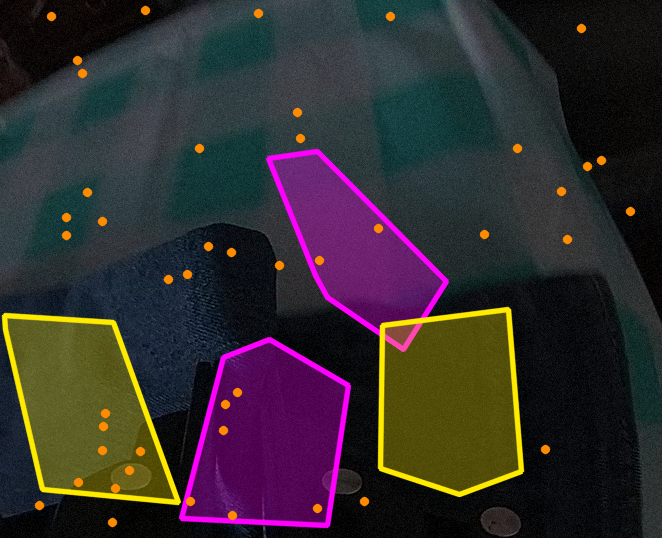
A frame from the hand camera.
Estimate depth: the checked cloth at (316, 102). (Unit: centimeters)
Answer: ~25.8 centimeters.
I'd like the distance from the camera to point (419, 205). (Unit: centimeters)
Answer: ~20.7 centimeters.
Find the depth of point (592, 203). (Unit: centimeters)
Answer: ~22.5 centimeters.
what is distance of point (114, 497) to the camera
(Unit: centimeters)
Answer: ~6.8 centimeters.
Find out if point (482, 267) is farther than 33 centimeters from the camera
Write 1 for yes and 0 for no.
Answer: 0
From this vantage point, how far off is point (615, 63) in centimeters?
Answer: ~46.0 centimeters.
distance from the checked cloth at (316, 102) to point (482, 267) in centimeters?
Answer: ~13.0 centimeters.
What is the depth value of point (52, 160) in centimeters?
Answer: ~32.2 centimeters.
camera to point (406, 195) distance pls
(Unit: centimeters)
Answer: ~21.2 centimeters.
